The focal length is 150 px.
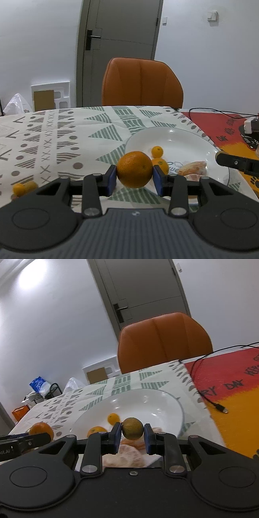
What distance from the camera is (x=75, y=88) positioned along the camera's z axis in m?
1.543

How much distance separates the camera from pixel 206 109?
63.8 cm

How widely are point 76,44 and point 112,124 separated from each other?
136.6 cm

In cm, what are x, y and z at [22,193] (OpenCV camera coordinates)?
(-16.6, 9.6, 16.9)

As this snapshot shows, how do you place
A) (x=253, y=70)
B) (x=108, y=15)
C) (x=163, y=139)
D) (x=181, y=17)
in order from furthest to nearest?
(x=108, y=15)
(x=181, y=17)
(x=253, y=70)
(x=163, y=139)

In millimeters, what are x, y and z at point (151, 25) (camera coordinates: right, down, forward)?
(247, -1217, 1409)

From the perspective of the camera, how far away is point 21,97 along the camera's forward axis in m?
1.250

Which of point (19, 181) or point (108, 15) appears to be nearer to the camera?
point (19, 181)

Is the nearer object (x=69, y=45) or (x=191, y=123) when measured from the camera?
(x=191, y=123)

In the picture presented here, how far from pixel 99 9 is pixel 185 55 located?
1.015 meters

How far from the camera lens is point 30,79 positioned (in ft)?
4.279

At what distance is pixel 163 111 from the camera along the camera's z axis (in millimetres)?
519

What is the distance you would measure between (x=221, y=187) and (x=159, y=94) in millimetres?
795

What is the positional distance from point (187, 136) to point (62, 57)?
152.3cm

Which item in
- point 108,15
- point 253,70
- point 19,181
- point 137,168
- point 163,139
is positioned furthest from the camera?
point 108,15

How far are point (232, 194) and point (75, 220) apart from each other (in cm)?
8.2

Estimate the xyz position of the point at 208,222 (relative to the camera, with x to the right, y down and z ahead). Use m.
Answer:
(0.033, 0.039, 0.046)

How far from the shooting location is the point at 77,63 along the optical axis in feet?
4.635

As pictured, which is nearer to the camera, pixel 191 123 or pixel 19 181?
pixel 19 181

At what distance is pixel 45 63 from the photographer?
4.227 ft

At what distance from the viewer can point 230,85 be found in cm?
76.7

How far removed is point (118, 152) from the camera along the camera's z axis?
0.998 feet

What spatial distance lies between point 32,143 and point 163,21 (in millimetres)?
1734
